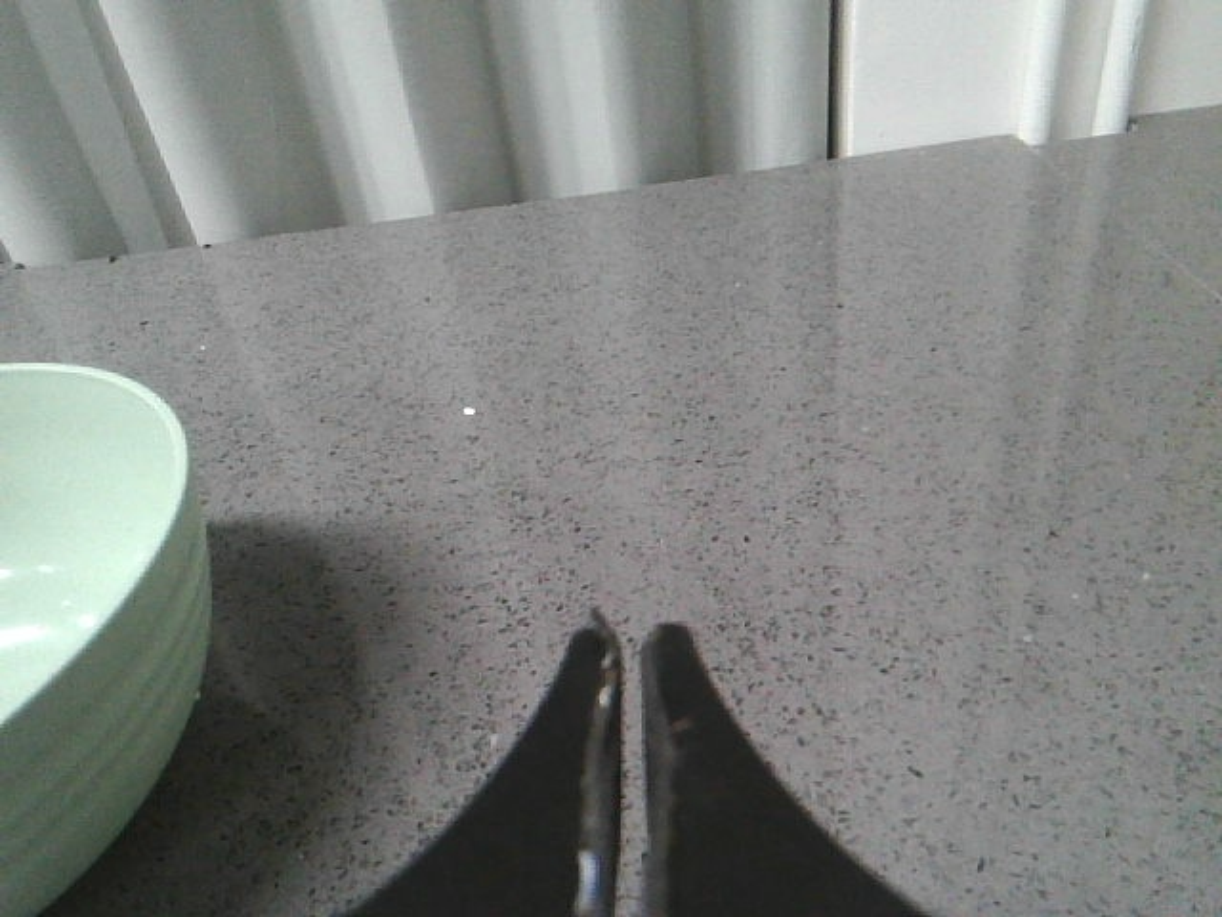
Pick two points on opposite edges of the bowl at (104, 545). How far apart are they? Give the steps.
True size: about 13.4 cm
Opposite edges: (105, 371), (105, 849)
Size in the image = 849 - 371 = 478 px
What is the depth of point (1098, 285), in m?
0.448
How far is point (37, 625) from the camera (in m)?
0.315
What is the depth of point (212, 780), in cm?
27.6
